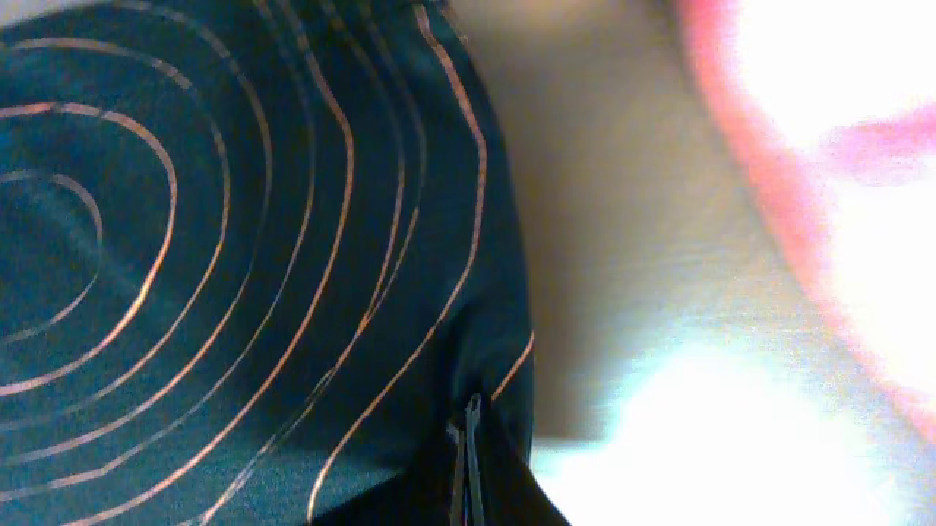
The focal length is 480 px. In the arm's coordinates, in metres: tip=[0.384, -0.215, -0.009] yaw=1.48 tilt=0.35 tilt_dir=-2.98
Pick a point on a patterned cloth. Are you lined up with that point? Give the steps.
Patterned cloth: at (239, 403)
Where the gripper would land: (465, 422)
Offset right in the picture ≈ -0.053 m
Offset up in the picture ≈ -0.001 m
Picture right, in the arm's axes = (cos(yaw), sin(yaw)) = (cos(1.48), sin(1.48)) = (0.091, 0.996)
Picture up, in the arm's axes = (-sin(yaw), cos(yaw)) = (-0.996, 0.091)
Move = offset right × picture right + offset up × picture up = -0.053 × (0.091, 0.996) + (-0.001) × (-0.996, 0.091) = (-0.004, -0.053) m
New position = tip + move = (0.384, -0.215) + (-0.004, -0.053) = (0.380, -0.268) m
Distance to move = √((-0.004)² + (-0.053)²) = 0.053 m
Lined up (within 0.02 m)? 0.053 ≥ 0.02, so no
